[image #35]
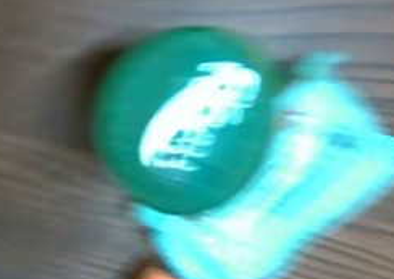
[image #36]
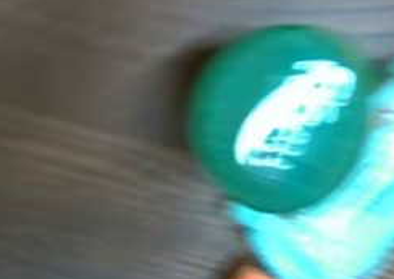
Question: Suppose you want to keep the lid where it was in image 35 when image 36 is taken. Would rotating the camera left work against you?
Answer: Yes

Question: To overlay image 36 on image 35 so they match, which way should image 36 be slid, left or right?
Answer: Left

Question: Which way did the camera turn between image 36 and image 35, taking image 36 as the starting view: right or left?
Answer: Right

